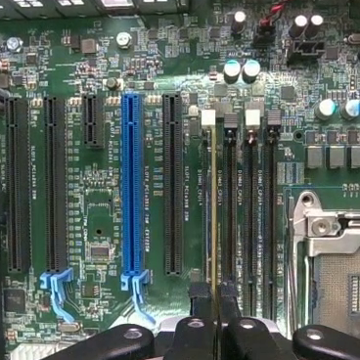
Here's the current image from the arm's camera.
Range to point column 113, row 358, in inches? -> Looks like 3.6in.
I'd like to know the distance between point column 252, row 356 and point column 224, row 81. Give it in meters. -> Approximately 0.139m.
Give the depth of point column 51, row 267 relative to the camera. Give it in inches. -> Approximately 7.7in.
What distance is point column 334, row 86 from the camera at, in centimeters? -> About 18.9cm from the camera.
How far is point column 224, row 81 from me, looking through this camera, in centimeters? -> I'd say 19.5cm.
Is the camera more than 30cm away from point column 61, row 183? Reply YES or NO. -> NO.
